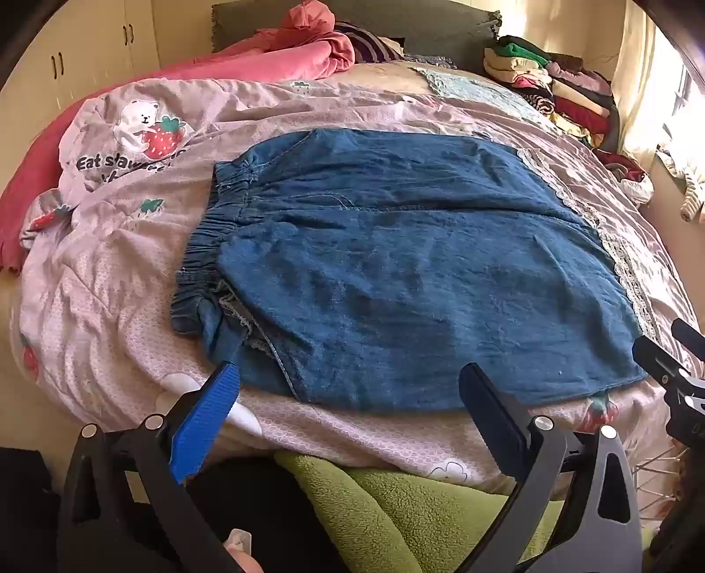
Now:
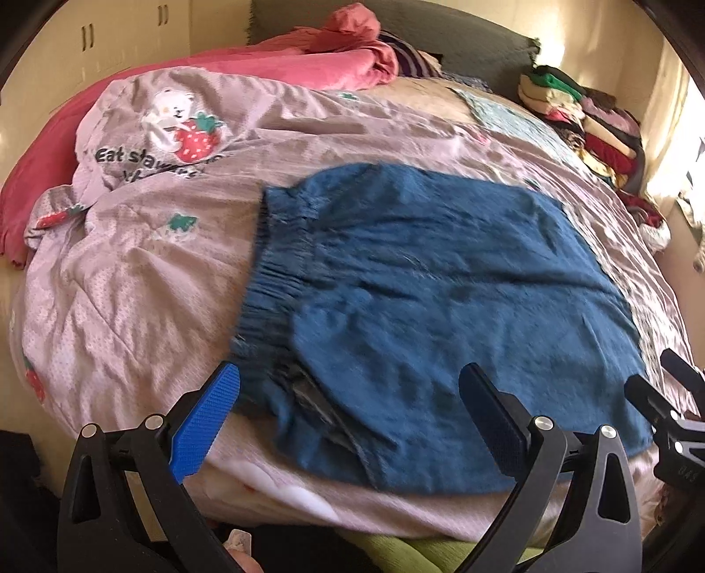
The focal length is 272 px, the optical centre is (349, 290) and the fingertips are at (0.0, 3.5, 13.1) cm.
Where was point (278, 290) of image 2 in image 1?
[216, 231]
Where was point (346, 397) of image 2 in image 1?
[260, 301]
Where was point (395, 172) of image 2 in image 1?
[329, 134]
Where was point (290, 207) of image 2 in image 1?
[235, 175]
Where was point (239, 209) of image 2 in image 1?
[197, 187]
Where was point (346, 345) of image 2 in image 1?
[266, 262]
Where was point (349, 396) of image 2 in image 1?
[264, 300]
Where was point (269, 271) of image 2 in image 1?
[211, 220]
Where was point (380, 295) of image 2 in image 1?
[305, 227]
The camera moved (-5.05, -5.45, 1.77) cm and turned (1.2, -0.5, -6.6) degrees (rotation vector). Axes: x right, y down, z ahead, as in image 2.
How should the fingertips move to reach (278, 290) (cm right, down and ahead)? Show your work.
Match in image 1: (216, 231)
Lens distortion: too large to triangulate
Depth ≈ 17.9 cm
Right of the camera = (x - centre x) × depth / focal length = (278 - 349) × 17.9 / 272 = -4.7 cm
Down from the camera = (y - centre y) × depth / focal length = (290 - 290) × 17.9 / 272 = 0.0 cm
From the fingertips = (right, down, depth) - fingertips = (-4.7, 0.0, 17.9) - (0.0, 3.5, 13.1) = (-4.7, -3.5, 4.8) cm
Between the fingers? no
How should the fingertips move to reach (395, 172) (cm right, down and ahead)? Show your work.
Match in image 1: (329, 134)
Lens distortion: too large to triangulate
Depth ≈ 27.3 cm
Right of the camera ≈ 5.0 cm
Down from the camera ≈ -12.9 cm
From the fingertips = (right, down, depth) - fingertips = (5.0, -12.9, 27.3) - (0.0, 3.5, 13.1) = (5.0, -16.4, 14.2) cm
Between the fingers? no
